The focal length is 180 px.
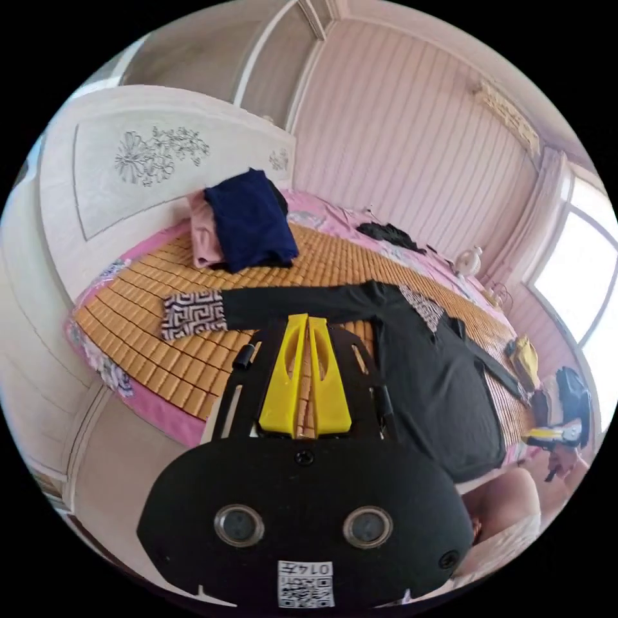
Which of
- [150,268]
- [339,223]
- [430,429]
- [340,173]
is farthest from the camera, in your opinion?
[340,173]

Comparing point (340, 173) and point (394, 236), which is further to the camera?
point (340, 173)

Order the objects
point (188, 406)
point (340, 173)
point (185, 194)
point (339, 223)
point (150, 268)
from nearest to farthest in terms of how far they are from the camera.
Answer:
1. point (188, 406)
2. point (150, 268)
3. point (185, 194)
4. point (339, 223)
5. point (340, 173)

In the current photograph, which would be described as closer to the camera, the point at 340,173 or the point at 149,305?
the point at 149,305

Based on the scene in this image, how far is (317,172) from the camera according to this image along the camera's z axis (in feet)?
5.95

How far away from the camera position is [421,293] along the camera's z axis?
818mm

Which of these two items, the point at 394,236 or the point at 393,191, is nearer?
the point at 394,236

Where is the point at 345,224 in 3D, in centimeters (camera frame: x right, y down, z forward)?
(26.6, -69.6, 128.4)

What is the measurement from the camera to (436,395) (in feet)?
1.27

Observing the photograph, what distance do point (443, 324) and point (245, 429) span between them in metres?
0.85

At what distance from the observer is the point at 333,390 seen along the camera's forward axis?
74 mm

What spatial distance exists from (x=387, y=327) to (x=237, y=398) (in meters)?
0.52

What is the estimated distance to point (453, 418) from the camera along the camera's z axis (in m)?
0.34

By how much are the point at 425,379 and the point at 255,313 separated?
478mm

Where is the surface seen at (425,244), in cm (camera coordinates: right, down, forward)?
(142.4, -88.0, 188.5)

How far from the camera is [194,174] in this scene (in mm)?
577

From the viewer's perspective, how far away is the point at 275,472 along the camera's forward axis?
0.134 ft

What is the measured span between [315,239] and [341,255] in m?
0.17

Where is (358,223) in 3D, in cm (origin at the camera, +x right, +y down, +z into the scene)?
(42.2, -82.1, 146.5)

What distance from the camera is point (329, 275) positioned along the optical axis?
2.147 feet

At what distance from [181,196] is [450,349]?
1.27 m

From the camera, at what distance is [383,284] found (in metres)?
0.70

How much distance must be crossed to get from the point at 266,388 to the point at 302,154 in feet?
8.36
